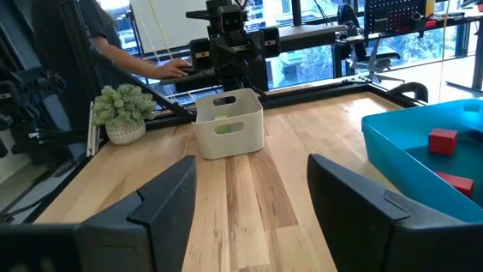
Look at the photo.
Input: How far would my fingertips travel in a straight line to get to the red block located at (443, 137)? Round it.
Output: 43 cm.
